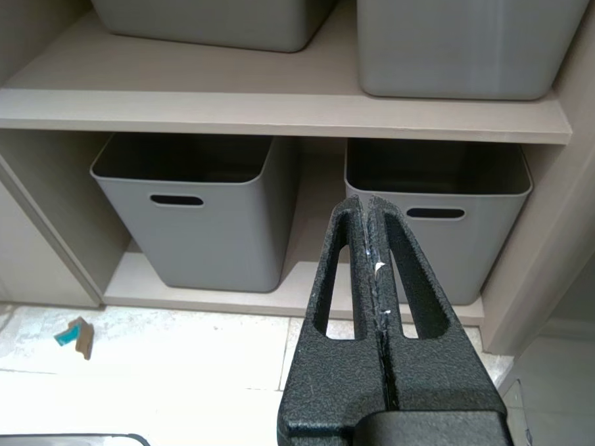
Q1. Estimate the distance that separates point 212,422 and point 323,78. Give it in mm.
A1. 568

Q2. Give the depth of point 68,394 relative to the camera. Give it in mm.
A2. 766

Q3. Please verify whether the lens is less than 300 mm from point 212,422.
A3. No

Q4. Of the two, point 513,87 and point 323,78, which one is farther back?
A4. point 323,78

